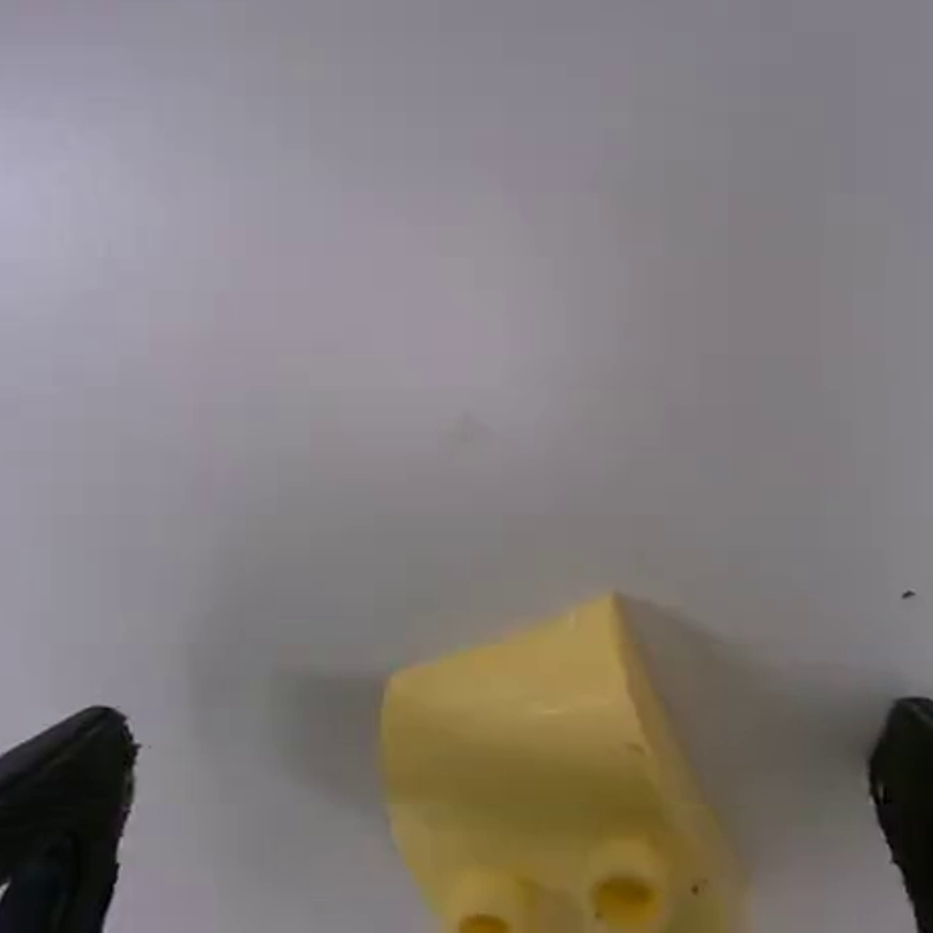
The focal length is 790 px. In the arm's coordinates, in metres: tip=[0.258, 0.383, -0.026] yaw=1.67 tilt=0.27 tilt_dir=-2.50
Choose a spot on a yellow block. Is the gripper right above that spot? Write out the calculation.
Yellow block: at (545, 803)
Going straight down, the gripper lands at: (510, 748)
Offset right in the image ~ 0.005 m
Offset up in the image ~ 0.000 m
Image right, in the arm's axes = (cos(yaw), sin(yaw)) = (cos(1.67), sin(1.67)) = (-0.099, 0.995)
Image up, in the arm's axes = (-sin(yaw), cos(yaw)) = (-0.995, -0.099)
Move = offset right * image right + offset up * image up = 0.005 * (-0.099, 0.995) + 0.000 * (-0.995, -0.099) = (0.000, 0.005) m
New position = tip + move = (0.258, 0.383) + (0.000, 0.005) = (0.258, 0.388) m
Distance to move = sqrt(0.000**2 + 0.005**2) = 0.005 m
Lined up (within 0.02 m)? 0.005 < 0.02, so yes
